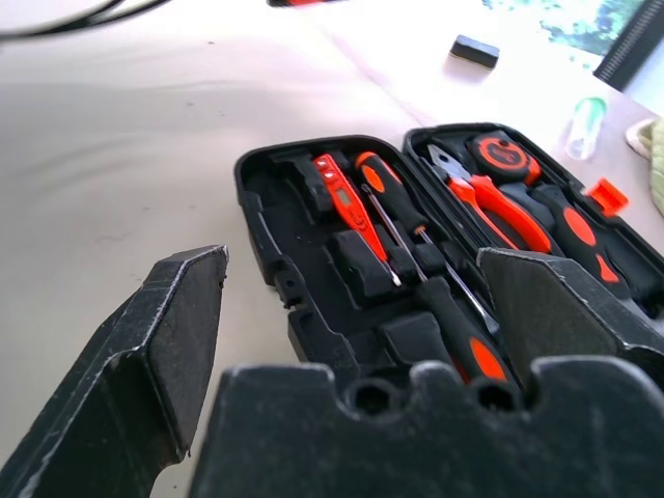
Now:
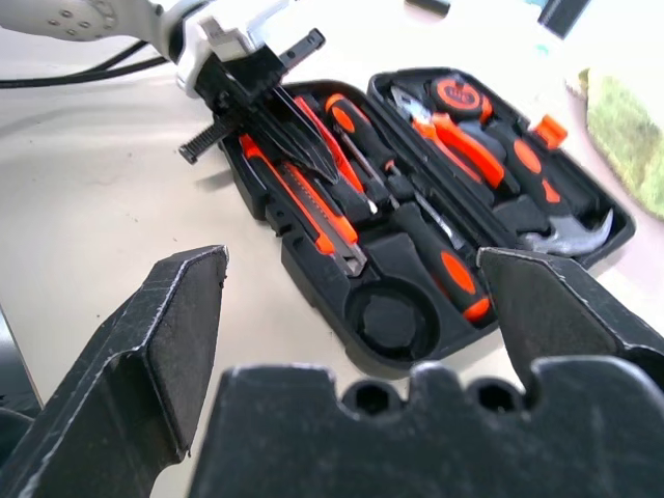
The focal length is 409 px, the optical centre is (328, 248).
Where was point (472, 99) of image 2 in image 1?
[518, 158]
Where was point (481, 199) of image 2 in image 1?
hidden
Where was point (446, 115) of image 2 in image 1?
[487, 177]
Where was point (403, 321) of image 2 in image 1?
hidden
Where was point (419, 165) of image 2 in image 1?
[453, 232]
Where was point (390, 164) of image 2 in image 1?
[420, 230]
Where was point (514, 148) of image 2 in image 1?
[564, 216]
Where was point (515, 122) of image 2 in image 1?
[566, 186]
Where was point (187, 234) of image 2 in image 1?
hidden
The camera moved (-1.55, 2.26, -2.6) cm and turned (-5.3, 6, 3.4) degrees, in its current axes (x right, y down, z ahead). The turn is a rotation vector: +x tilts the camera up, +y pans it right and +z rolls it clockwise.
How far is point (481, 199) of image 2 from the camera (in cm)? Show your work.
In image 1: hidden, so can't triangulate
Depth: about 30.4 cm
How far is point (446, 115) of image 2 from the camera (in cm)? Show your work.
In image 1: (487, 177)
Lens distortion: small
With the camera's turn undone = (487, 177) rotated by (5.3, -6, -3.4) degrees = (437, 132)
Disparity in y = 132 - 115 = 17 px
Pixels from centre = 132 - 248 = -116 px
Depth = (focal length * move down - pixels from centre * move ahead) / disparity = (409 * 2.26 - (-116) * (-2.6)) / 17 = (924.34 - 301.6) / 17 = 622.74 / 17 = 36.6 cm
